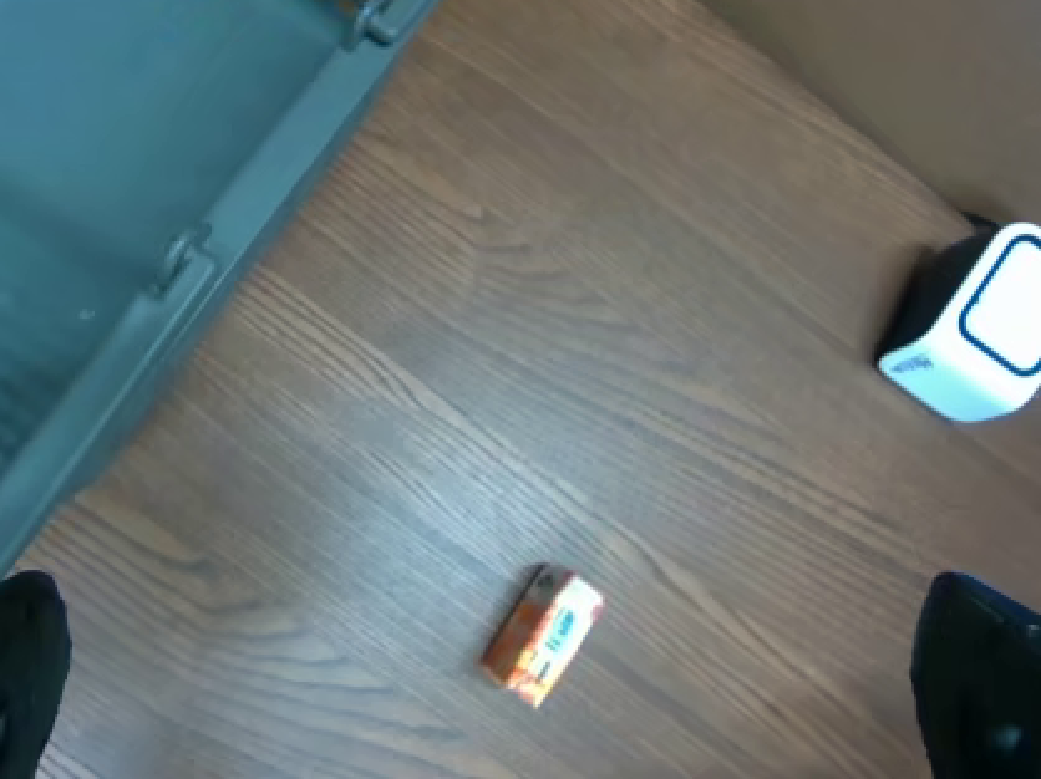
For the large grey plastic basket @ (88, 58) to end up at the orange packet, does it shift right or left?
Right.
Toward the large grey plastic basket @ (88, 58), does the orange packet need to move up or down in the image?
Up.
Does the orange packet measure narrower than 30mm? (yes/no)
No.
